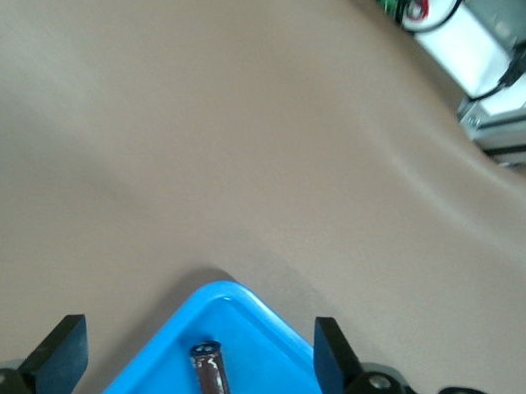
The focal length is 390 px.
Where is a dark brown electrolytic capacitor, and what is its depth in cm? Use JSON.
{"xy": [207, 352], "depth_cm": 33.0}
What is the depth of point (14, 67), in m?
0.34
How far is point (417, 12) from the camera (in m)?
0.38
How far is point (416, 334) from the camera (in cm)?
39.2
